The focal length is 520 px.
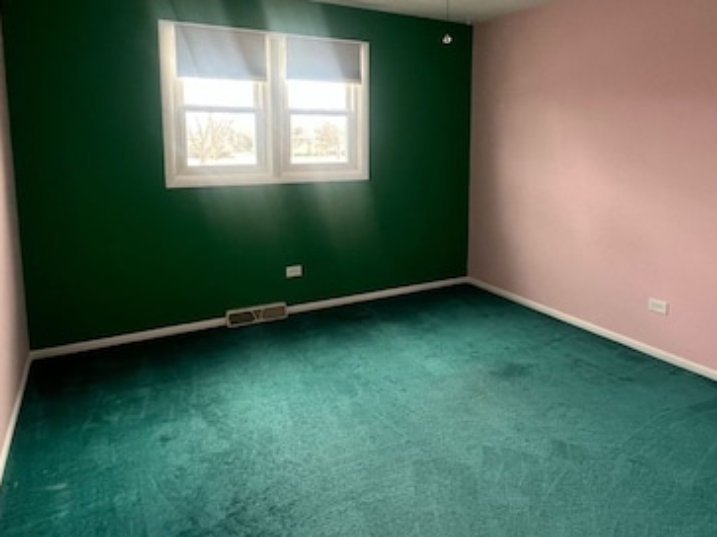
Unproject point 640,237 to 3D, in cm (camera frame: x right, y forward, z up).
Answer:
(193, 346, 23)

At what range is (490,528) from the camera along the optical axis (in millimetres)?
2102

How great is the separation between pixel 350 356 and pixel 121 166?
201 centimetres

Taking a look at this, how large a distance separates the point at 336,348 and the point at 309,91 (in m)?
2.00

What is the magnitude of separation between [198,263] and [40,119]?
1383mm

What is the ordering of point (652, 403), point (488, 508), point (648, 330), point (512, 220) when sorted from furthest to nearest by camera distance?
point (512, 220)
point (648, 330)
point (652, 403)
point (488, 508)

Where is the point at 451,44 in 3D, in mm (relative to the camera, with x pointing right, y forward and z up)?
(848, 4450, 2048)

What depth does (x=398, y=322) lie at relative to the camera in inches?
164

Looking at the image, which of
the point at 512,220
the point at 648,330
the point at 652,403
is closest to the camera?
the point at 652,403

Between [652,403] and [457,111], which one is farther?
[457,111]

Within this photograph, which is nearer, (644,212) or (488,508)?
(488,508)

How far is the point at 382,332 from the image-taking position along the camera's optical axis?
3976 millimetres

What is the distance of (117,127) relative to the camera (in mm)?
3445

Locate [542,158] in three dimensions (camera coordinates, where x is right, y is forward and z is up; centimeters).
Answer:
(151, 412, 92)

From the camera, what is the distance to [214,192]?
152 inches

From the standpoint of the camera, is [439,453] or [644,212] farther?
[644,212]

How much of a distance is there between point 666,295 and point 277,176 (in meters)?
2.88

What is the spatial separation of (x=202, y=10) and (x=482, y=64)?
2.45 m

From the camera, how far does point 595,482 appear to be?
233cm

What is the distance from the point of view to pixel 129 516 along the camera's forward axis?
2.21 meters

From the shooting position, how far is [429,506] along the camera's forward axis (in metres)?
2.22

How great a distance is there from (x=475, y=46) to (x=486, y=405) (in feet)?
10.6

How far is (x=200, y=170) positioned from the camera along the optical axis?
3.83m
